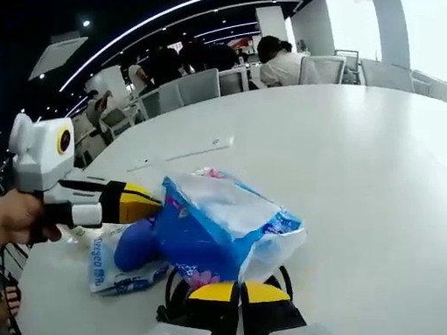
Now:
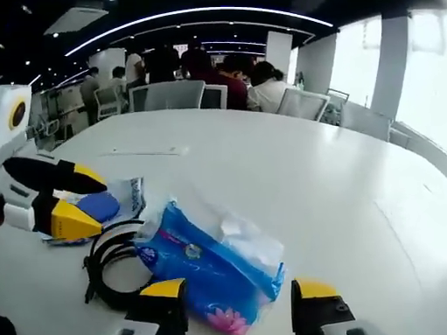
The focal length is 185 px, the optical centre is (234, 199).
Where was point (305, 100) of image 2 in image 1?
[322, 65]
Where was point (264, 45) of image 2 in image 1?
[256, 23]
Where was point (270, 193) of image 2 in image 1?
[350, 170]
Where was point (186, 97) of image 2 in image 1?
[203, 88]
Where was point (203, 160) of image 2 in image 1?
[259, 147]
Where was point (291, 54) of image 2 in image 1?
[286, 25]
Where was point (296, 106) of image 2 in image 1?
[316, 72]
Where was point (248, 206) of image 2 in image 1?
[337, 191]
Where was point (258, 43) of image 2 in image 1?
[249, 22]
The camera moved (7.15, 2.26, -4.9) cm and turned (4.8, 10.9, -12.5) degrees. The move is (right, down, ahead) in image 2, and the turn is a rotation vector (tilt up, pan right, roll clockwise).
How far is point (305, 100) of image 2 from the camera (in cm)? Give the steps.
In image 1: (322, 65)
Lens distortion: too large to triangulate
Estimated depth ≈ 114.0 cm
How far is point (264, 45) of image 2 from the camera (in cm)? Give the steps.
In image 1: (256, 23)
Lens distortion: too large to triangulate
Estimated depth ≈ 373.4 cm
